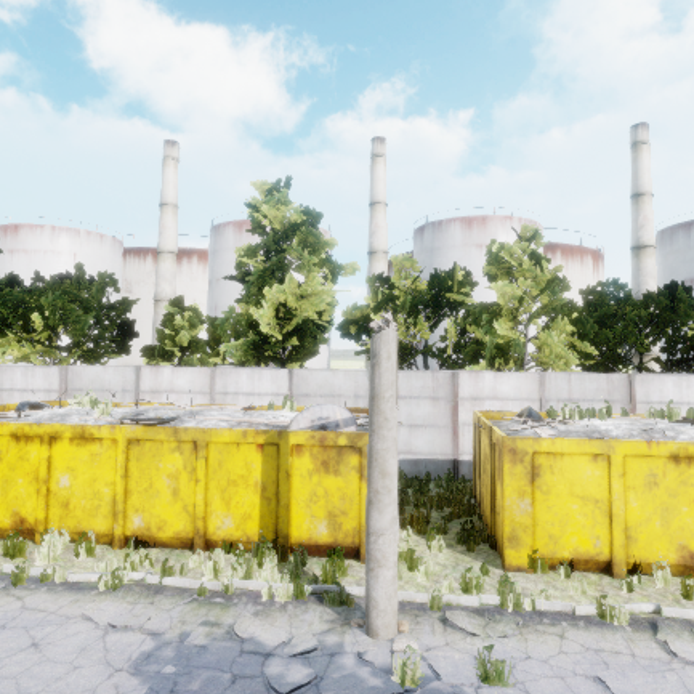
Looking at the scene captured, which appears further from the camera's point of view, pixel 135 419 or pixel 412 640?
pixel 135 419

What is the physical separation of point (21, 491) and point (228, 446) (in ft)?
16.1

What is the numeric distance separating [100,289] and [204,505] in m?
14.9

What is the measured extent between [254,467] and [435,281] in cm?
1415

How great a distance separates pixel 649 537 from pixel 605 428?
8.09 ft

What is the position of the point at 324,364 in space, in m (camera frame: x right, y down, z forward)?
(-2.27, 1.72, 53.36)

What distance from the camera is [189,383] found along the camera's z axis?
749 inches

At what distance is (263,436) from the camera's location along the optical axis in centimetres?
1109

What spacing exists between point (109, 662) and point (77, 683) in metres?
0.49

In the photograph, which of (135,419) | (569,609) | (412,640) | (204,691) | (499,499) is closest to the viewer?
(204,691)

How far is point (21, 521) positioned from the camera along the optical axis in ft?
38.8

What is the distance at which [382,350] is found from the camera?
8064mm

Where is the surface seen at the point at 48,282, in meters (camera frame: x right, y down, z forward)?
(-13.25, -2.90, 22.90)

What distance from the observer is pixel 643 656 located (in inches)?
298

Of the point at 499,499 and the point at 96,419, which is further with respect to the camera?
the point at 96,419

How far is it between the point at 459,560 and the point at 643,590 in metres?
3.39

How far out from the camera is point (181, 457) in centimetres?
1137

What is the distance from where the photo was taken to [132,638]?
798 centimetres

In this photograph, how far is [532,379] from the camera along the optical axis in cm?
1749

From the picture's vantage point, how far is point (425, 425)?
702 inches

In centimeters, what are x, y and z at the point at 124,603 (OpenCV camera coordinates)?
(-377, 432, 903)

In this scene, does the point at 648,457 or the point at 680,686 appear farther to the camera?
the point at 648,457

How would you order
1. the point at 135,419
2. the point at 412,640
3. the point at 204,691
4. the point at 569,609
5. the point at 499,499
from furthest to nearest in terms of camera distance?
the point at 135,419
the point at 499,499
the point at 569,609
the point at 412,640
the point at 204,691
